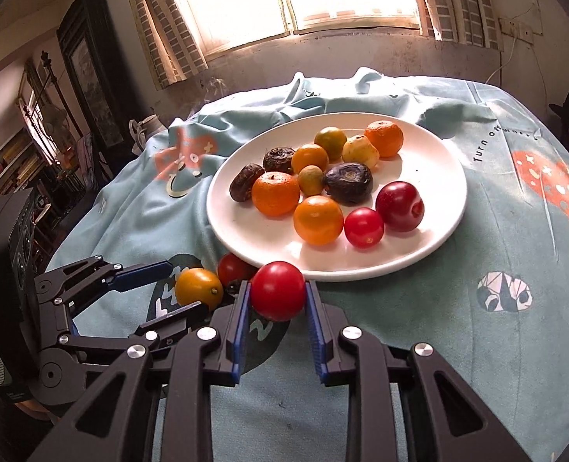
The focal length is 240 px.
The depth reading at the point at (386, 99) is 12 in.
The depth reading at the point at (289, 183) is 8 in.
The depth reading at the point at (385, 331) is 5 in.
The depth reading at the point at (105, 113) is 45 in.
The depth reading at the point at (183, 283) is 7 in.
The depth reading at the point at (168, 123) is 52 in.
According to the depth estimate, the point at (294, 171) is 10 in from the camera.
